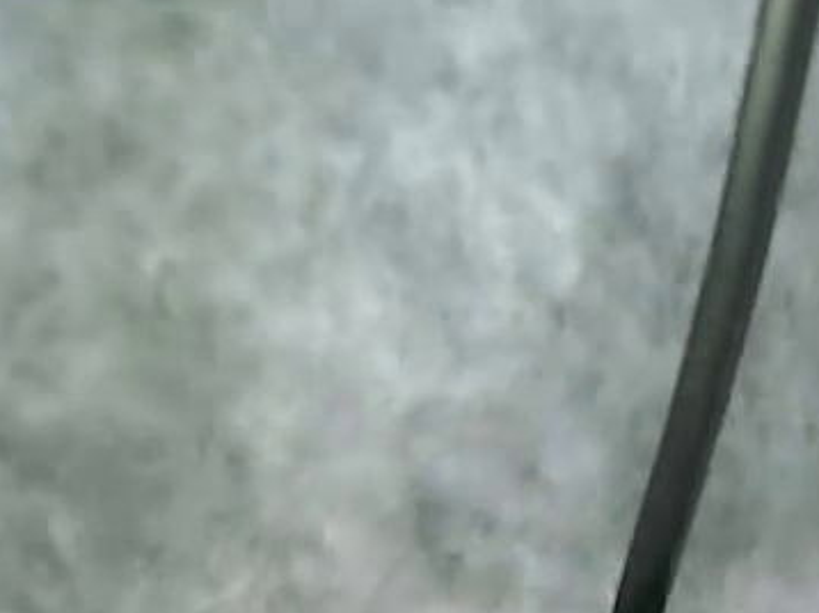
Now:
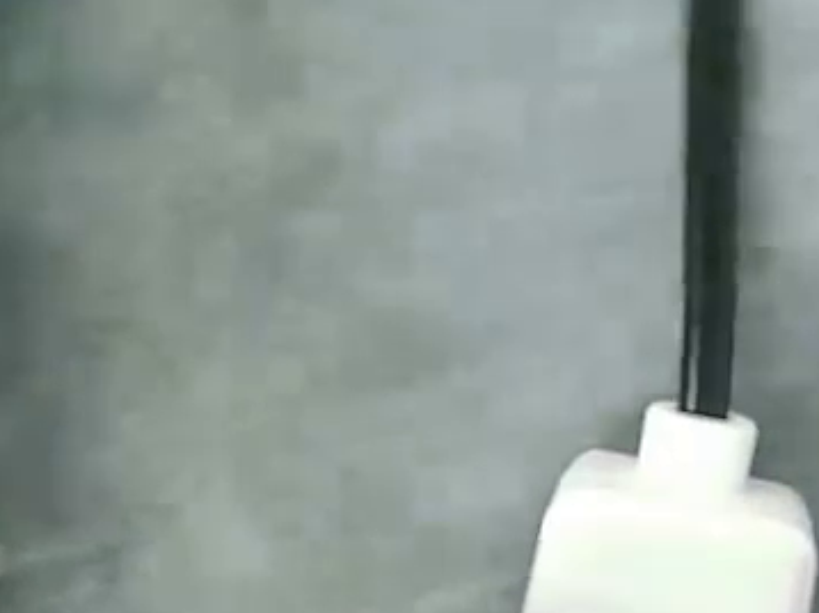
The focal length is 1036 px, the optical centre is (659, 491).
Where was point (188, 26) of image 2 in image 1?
out of view
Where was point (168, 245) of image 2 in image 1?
out of view
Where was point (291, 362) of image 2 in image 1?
out of view
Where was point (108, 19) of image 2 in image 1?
out of view
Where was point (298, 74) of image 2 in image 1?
out of view
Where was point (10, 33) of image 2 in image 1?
out of view
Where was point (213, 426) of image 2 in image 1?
out of view
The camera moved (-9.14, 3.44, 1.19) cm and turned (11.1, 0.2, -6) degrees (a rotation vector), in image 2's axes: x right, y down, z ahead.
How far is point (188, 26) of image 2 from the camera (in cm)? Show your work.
Match in image 1: out of view, so can't triangulate
Estimated depth ≈ 12.5 cm
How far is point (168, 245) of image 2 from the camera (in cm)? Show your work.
Match in image 1: out of view, so can't triangulate
Estimated depth ≈ 13.0 cm
